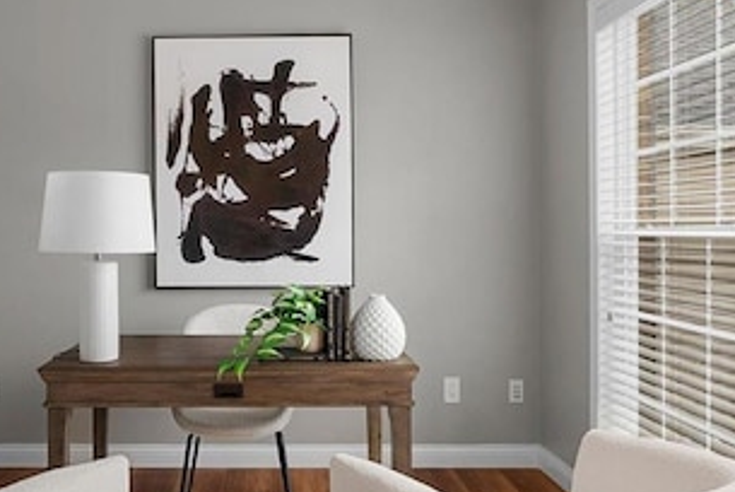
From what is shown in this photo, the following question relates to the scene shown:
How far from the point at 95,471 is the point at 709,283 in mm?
1928

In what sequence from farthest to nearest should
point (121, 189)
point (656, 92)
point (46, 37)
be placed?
point (46, 37) > point (656, 92) > point (121, 189)

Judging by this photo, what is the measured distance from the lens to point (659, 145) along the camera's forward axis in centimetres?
266

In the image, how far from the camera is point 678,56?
8.34 feet

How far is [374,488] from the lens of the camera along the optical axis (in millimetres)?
1146

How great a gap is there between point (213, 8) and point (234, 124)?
57 centimetres

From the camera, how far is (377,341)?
2263 millimetres

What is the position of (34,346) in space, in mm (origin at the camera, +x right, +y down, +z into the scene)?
(-1625, 488, 3189)

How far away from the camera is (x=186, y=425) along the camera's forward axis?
251 centimetres

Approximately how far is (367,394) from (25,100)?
2.26 m

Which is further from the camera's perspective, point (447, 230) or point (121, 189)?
point (447, 230)

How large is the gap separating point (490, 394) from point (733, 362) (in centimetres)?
146

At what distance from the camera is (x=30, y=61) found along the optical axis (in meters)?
3.21

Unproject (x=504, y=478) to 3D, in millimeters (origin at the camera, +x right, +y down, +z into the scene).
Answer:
(605, 1079, 3350)

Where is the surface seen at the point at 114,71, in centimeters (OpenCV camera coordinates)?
(-123, -84, 326)

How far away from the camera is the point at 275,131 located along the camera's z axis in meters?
3.34

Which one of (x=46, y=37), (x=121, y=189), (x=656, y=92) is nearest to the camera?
(x=121, y=189)

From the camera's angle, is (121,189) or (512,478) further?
(512,478)

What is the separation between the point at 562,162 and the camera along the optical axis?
3.33 m

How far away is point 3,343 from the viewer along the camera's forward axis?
316 centimetres

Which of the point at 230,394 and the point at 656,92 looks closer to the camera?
the point at 230,394

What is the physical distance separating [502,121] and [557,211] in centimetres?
52

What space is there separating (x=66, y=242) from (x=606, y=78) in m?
2.17
